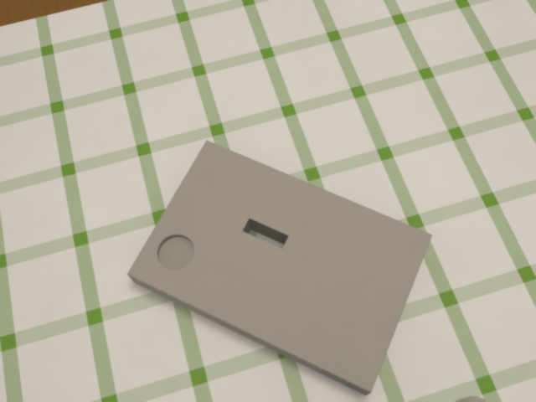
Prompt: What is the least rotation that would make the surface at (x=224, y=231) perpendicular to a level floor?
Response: about 90 degrees

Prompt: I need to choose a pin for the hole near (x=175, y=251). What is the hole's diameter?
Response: about 2.2 centimeters

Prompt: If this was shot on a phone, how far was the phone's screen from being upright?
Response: about 67 degrees

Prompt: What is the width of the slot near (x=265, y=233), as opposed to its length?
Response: about 0.9 centimeters

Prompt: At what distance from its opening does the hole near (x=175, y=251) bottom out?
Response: about 0.5 centimeters

